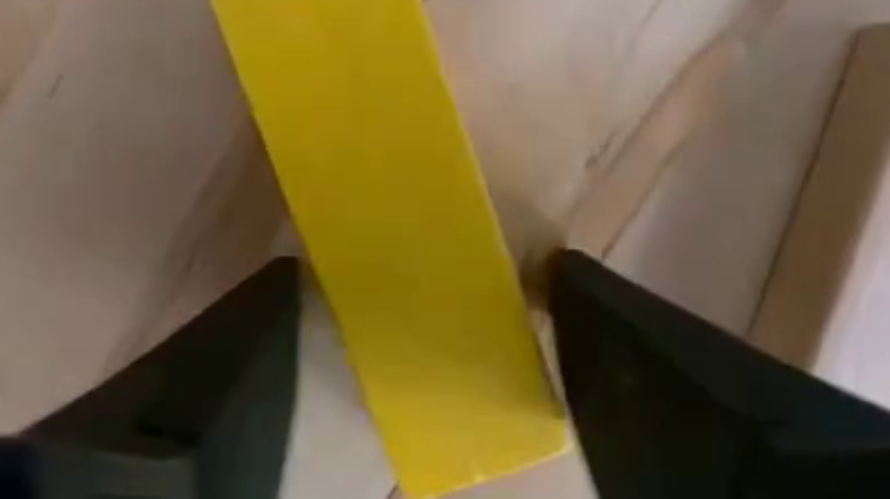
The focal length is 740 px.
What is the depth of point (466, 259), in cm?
9.4
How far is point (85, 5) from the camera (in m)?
0.104
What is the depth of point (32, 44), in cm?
10.5
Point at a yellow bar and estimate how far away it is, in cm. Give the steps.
Position in the image: (387, 193)
Edges: (303, 244), (482, 179)
Apparent size = sqrt((482 - 303)**2 + (244 - 179)**2) = 190 px
Real size ~ 2.4 cm
Depth = focal length * real size / apparent size = 740 * 2.4 / 190 = 9.3 cm
